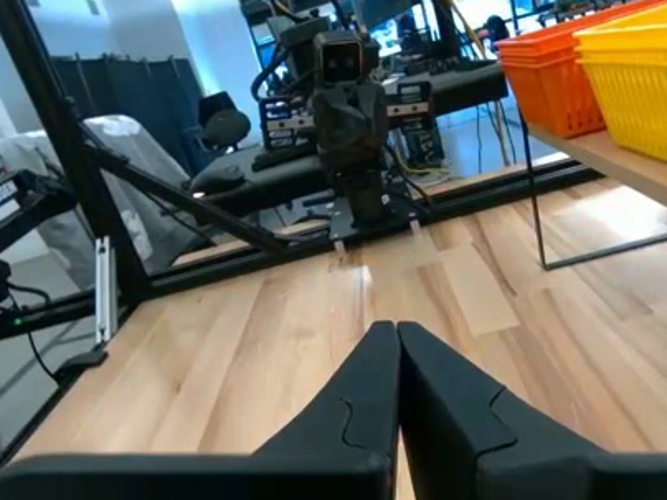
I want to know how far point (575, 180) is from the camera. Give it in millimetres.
725mm
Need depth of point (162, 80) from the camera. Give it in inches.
201in
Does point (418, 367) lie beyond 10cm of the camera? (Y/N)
N
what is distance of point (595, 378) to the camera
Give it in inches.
14in
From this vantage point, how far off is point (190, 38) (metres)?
5.06m
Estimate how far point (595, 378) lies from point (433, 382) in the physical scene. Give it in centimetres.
34cm
